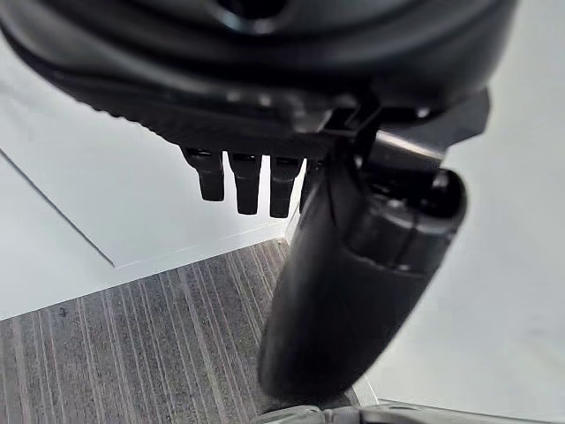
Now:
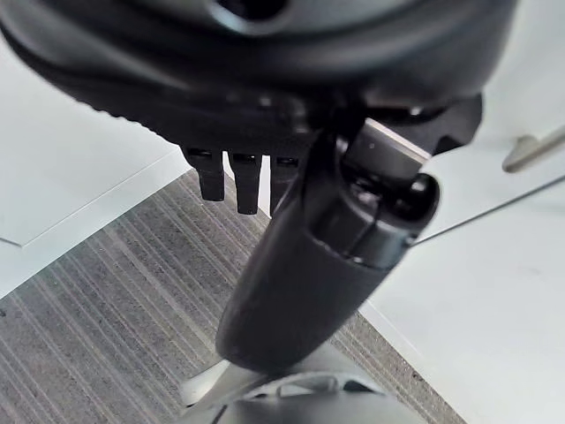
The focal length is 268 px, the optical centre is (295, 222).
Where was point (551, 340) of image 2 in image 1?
out of view
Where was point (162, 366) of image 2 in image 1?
[175, 423]
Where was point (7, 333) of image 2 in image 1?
[59, 333]
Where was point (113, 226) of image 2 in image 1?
[186, 269]
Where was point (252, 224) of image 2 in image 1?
hidden
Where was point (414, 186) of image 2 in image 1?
on the gripper
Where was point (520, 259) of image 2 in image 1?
out of view
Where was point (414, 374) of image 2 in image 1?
out of view
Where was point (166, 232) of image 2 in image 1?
[225, 289]
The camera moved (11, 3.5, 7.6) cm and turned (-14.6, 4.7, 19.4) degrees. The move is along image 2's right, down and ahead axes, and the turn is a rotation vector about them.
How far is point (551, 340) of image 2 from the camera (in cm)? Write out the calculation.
Match in image 1: out of view, so can't triangulate
Estimated depth ~ 27.2 cm
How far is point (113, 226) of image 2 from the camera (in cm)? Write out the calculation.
Match in image 1: (186, 269)
Lens distortion: small
With the camera's turn undone = (186, 269) rotated by (14.6, -4.7, -19.4) degrees = (174, 239)
Shift in x = 174 - 113 = 61 px
Pixels from centre = 174 - 295 = -121 px
Depth = (focal length * move right - pixels from centre * move ahead) / shift = (268 * 11 - (-121) * 7.6) / 61 = (2948 - (-919.6)) / 61 = 3867.6 / 61 = 63.4 cm
